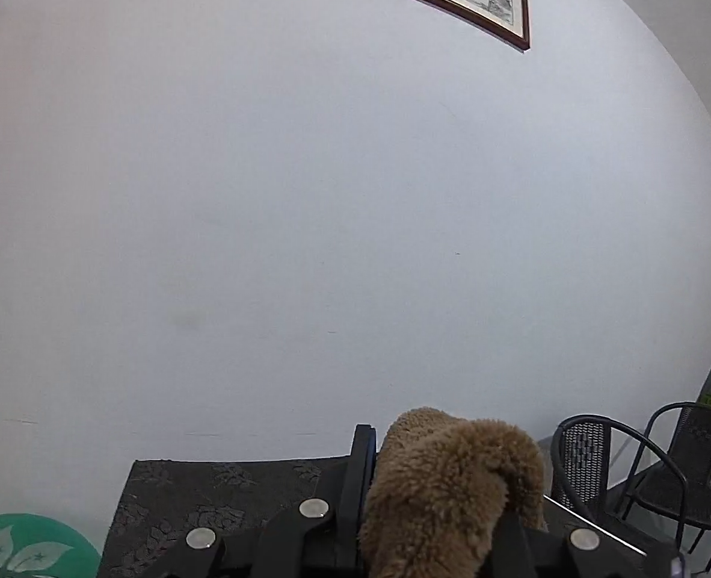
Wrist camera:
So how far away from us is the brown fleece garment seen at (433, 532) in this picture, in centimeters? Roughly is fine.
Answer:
6 cm
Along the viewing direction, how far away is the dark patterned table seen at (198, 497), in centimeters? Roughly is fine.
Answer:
50 cm
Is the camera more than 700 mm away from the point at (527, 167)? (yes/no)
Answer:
yes
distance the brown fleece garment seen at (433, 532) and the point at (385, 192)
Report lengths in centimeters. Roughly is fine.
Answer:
76 cm
